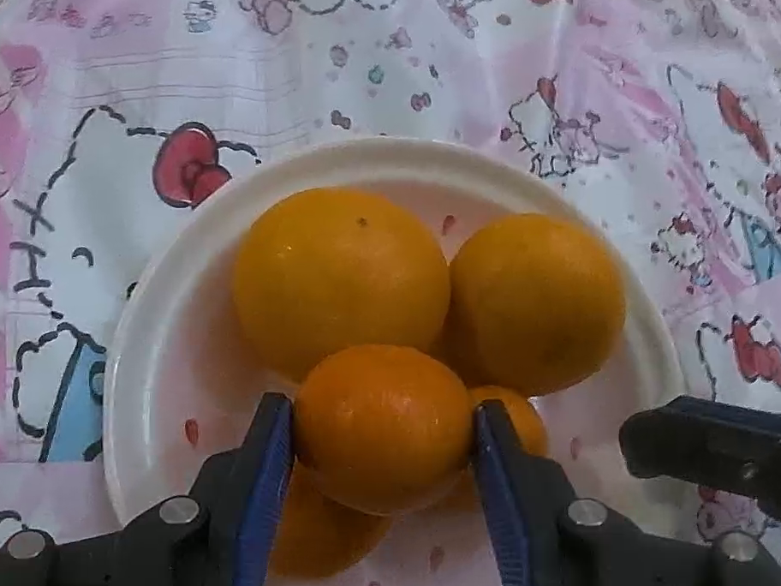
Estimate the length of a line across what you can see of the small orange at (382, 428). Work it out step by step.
Real span ≈ 3.9 cm
Edges: (380, 514), (385, 345)
Span in pixels = sqrt((385 - 380)^2 + (514 - 345)^2) = 169 px
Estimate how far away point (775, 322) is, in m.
0.218
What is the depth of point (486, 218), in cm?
19.9
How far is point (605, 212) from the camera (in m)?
0.227
